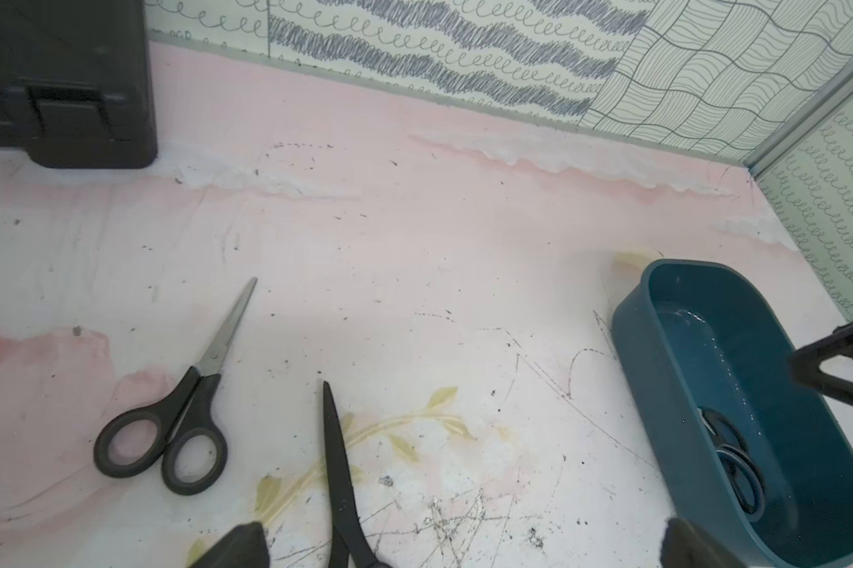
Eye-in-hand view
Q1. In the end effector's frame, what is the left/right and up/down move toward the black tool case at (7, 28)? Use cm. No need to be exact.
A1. 28 cm to the left and 12 cm up, roughly.

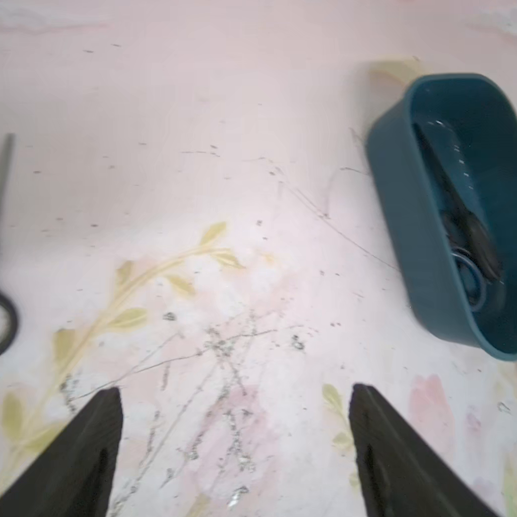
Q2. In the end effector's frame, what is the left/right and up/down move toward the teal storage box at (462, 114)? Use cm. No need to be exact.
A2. 26 cm to the right and 1 cm up, roughly.

